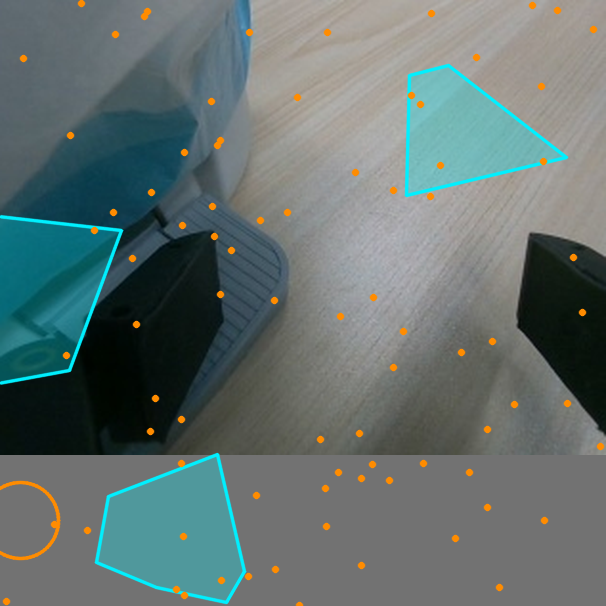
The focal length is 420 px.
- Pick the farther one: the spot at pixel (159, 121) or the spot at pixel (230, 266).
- the spot at pixel (230, 266)
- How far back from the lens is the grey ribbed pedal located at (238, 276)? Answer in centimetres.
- about 11.6 cm
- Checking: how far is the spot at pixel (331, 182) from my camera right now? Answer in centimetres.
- about 14.7 cm
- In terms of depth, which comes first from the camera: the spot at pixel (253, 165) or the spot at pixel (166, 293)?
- the spot at pixel (166, 293)
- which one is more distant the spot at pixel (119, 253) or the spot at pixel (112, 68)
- the spot at pixel (119, 253)
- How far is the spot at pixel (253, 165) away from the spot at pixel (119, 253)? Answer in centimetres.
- about 6.3 cm
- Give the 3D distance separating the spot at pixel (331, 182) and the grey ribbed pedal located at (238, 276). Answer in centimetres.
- about 5.1 cm
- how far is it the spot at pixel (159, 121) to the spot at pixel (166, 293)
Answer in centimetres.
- about 3.7 cm
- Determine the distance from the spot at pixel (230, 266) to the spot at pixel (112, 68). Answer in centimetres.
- about 7.6 cm
